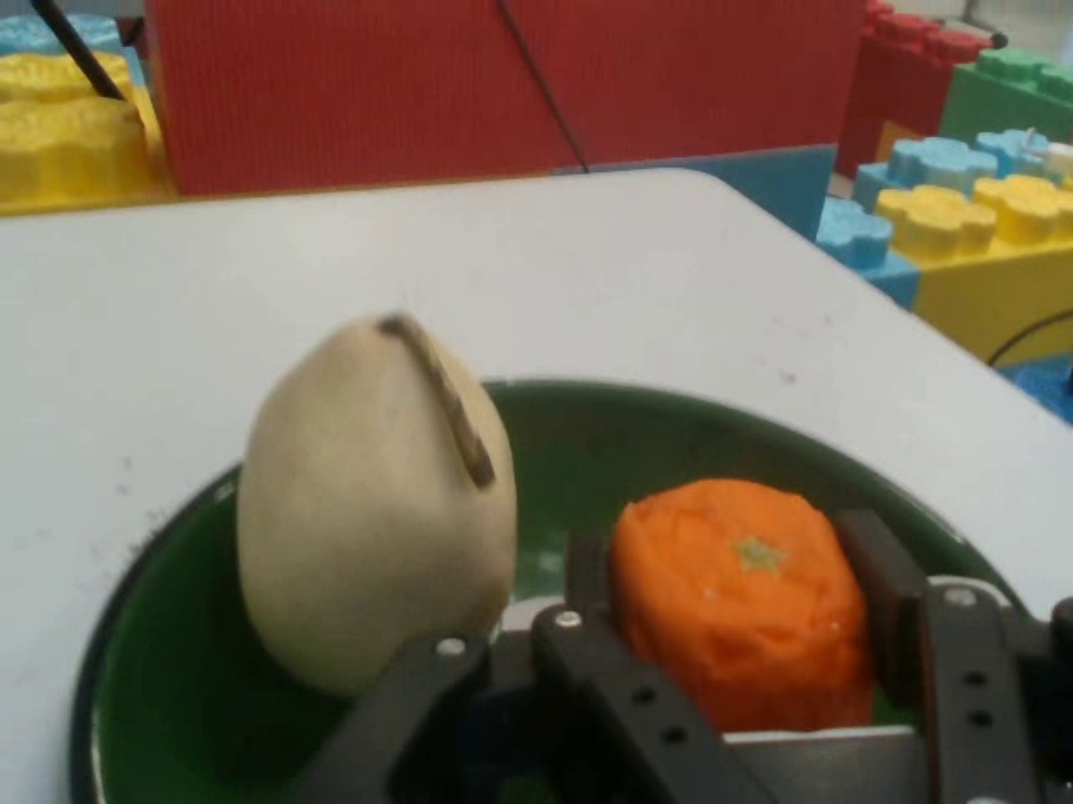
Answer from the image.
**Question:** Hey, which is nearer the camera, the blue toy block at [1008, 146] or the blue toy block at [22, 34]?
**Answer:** blue toy block at [22, 34]

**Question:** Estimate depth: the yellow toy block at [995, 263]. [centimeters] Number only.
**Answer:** 114.2

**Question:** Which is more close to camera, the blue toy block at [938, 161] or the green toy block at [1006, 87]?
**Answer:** blue toy block

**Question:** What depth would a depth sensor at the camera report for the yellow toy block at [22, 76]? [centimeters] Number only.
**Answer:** 81.7

